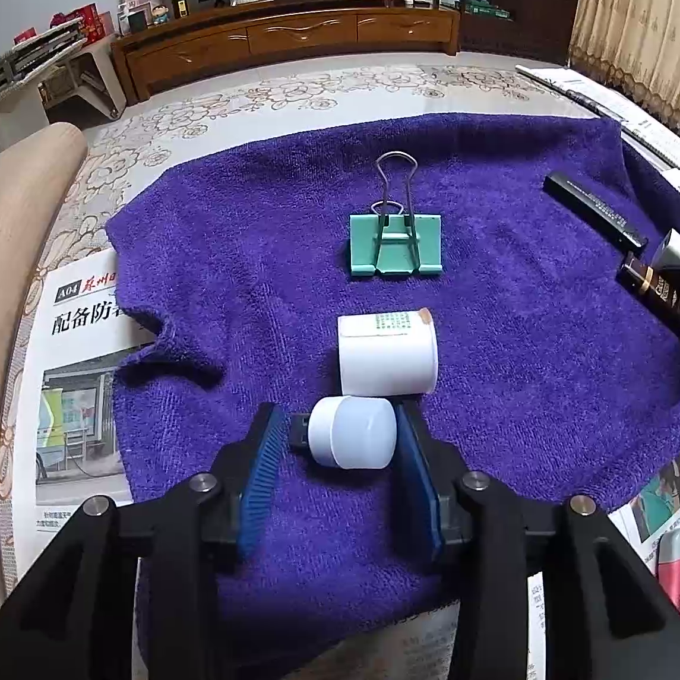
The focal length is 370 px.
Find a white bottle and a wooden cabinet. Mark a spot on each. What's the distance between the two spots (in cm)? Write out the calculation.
White bottle: pixel (386, 354), depth ≈ 11.2 cm
Wooden cabinet: pixel (285, 36), depth ≈ 139.9 cm
Offset in the image plane ≈ 145.4 cm
Depth offset = 139.9 − 11.2 = 128.7 cm
Total distance = √(offset in the image plane² + depth offset²) = √(145.4² + 128.7²) = 194.2 cm
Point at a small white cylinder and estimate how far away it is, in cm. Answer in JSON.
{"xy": [353, 440], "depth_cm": 10.4}
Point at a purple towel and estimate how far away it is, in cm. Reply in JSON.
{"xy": [493, 294], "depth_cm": 15.6}
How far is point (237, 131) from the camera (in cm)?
26.3
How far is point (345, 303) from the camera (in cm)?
15.5
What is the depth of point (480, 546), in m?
0.055
